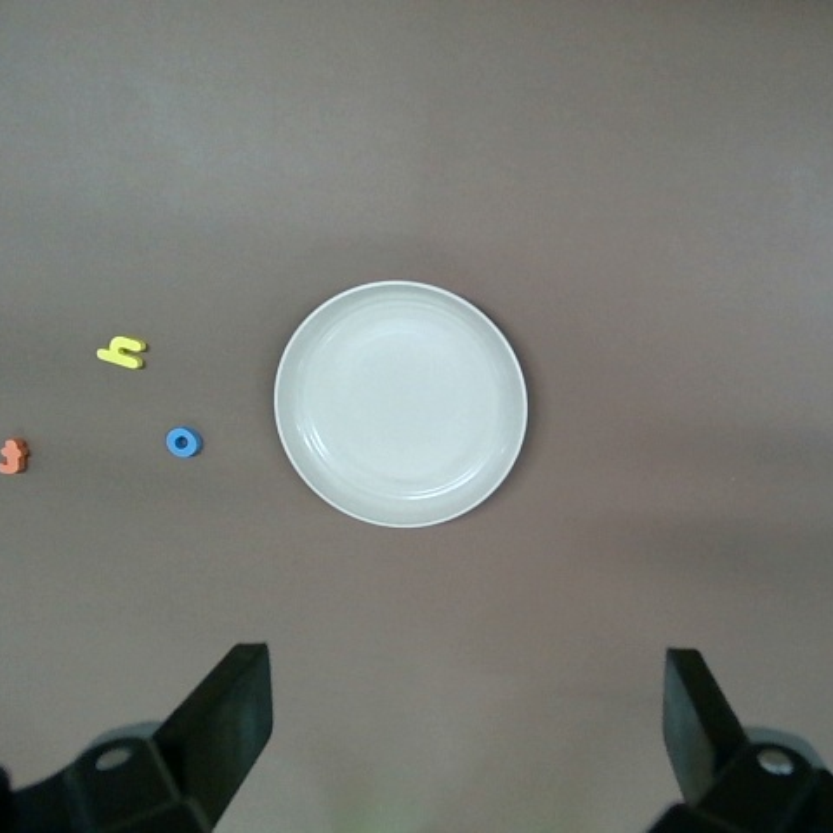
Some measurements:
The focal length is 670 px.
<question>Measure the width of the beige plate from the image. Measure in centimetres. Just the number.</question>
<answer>20.0</answer>
